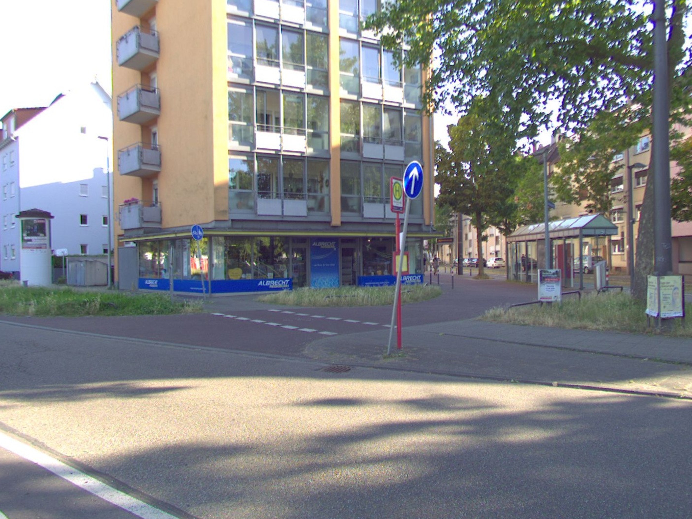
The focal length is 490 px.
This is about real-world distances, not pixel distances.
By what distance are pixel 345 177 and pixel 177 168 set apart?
797cm

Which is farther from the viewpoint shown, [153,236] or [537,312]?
[153,236]

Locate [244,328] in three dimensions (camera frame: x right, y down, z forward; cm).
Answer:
(-253, 167, 1220)

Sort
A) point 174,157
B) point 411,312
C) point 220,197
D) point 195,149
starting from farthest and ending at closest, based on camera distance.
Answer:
point 174,157 → point 195,149 → point 220,197 → point 411,312

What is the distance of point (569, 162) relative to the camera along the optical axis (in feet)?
138

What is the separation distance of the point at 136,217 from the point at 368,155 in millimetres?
11502

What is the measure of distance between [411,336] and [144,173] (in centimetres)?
1899

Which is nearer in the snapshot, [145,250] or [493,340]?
[493,340]

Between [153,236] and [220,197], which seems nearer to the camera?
[220,197]

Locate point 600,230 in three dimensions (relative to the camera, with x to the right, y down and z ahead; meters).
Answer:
(10.62, -1.17, 20.35)

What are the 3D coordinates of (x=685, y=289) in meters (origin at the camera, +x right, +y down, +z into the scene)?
(7.17, 0.63, 10.30)

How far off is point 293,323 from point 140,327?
3.84 meters

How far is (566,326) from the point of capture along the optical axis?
37.6ft

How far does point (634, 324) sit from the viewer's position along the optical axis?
10.8m

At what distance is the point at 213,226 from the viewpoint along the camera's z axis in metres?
19.8

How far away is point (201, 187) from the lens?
2136 centimetres

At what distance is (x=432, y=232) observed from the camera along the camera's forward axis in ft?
79.5

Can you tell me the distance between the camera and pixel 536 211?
55530 mm

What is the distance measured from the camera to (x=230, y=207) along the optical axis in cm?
2121

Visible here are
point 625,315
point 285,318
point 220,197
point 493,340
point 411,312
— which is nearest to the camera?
point 493,340

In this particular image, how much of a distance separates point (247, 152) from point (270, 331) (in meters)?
10.7

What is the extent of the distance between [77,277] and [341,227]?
20.3 m

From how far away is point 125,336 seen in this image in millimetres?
11047
